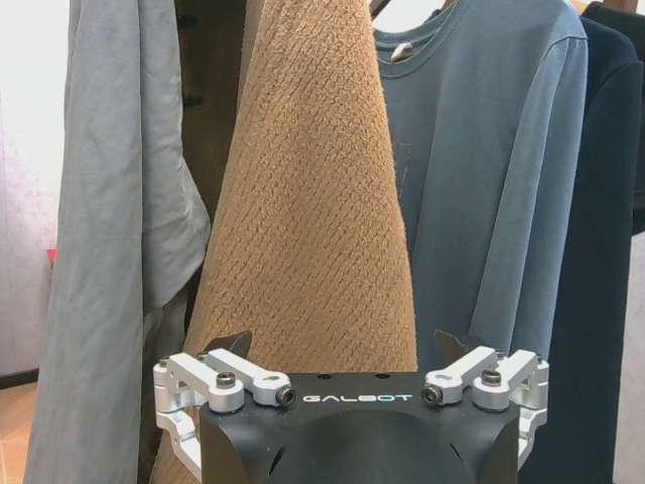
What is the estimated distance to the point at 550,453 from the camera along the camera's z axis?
1.723ft

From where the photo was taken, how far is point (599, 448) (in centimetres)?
49.9

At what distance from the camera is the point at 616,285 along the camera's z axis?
1.480ft

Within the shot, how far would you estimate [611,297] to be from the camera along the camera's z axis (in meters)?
0.450
